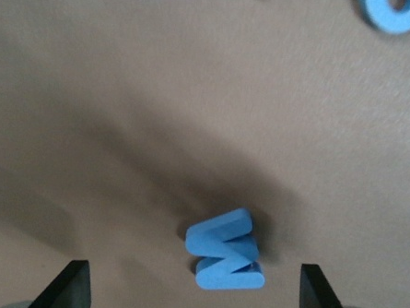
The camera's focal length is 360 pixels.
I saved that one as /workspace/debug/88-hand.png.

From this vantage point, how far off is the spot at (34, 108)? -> 14.9 centimeters
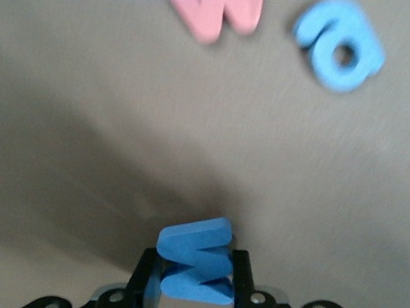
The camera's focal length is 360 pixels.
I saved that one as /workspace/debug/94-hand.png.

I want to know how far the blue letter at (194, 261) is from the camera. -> 14.4 centimeters
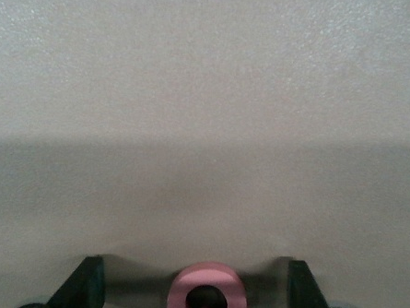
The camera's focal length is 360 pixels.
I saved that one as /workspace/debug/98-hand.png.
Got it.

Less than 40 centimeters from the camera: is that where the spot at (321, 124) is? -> yes
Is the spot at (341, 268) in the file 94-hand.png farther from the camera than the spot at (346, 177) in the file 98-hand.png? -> yes
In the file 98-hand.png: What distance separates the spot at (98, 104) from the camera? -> 14.1 centimeters
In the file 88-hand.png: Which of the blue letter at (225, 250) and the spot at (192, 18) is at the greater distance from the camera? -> the blue letter at (225, 250)
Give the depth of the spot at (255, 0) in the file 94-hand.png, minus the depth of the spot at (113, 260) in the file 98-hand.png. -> -3.0 centimeters
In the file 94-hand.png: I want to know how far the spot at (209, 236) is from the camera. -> 14.0 centimeters
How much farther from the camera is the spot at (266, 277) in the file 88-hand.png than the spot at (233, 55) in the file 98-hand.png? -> 3.5 centimeters
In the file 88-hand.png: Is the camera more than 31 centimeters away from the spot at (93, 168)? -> no
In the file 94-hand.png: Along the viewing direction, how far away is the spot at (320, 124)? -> 14.4 centimeters
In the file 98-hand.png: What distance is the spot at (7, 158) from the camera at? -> 14.5 centimeters
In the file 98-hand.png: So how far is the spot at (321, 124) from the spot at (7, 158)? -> 12.6 centimeters
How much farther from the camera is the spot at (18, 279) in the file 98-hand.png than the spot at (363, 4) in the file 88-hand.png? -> 2.8 centimeters
